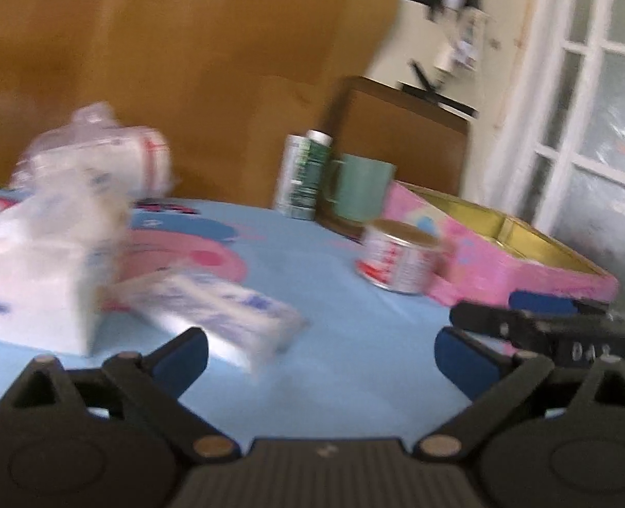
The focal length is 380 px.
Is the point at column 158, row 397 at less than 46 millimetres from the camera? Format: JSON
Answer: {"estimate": false}
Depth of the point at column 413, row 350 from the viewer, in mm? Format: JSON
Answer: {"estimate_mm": 282}
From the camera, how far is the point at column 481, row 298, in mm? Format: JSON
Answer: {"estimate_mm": 390}
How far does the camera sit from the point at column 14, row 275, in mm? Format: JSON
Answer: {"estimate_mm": 144}
